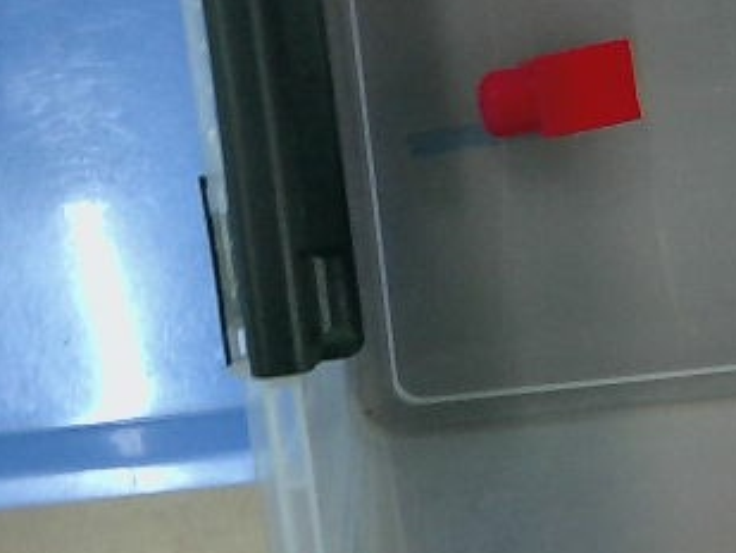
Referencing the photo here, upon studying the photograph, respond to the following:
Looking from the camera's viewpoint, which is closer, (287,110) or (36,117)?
(287,110)

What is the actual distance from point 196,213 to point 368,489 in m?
0.135

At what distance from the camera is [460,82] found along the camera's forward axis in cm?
45.5

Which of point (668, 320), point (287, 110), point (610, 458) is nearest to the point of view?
point (287, 110)

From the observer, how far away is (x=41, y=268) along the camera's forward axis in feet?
1.523

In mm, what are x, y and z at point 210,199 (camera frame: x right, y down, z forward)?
(-44, -22, 304)

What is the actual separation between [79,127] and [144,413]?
0.415 feet

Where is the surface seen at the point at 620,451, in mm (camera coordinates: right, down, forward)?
(101, 70, 454)

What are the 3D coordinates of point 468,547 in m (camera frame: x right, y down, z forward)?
(0.034, 0.093, 0.391)

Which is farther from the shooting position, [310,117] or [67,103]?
[67,103]

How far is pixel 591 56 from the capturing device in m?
0.416

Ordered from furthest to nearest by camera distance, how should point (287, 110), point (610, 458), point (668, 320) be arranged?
point (668, 320), point (610, 458), point (287, 110)

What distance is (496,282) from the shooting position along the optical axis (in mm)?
472

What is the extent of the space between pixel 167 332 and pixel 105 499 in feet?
0.265

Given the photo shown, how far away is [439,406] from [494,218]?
0.085 metres

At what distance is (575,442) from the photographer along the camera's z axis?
464 mm

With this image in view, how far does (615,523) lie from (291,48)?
213mm

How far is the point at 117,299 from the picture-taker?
468 millimetres

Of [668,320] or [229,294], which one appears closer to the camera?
[229,294]

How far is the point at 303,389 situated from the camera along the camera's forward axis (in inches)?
12.13

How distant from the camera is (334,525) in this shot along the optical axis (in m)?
0.327

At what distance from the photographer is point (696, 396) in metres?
0.483

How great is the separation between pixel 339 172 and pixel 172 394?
20.8 cm
